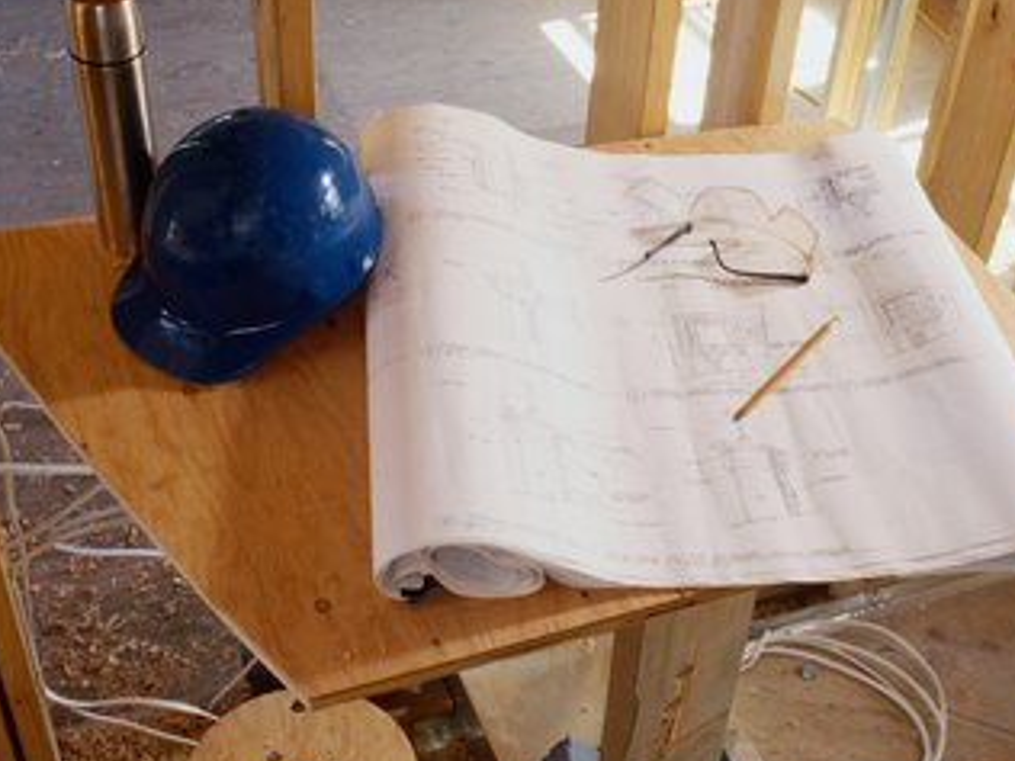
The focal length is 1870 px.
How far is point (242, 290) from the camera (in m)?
1.654
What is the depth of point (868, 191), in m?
1.941
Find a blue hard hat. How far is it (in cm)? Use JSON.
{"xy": [245, 245], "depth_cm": 164.3}
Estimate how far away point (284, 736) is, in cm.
229.3
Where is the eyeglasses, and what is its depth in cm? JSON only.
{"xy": [740, 239], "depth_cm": 188.5}
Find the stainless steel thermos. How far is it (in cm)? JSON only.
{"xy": [114, 104], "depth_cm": 175.0}
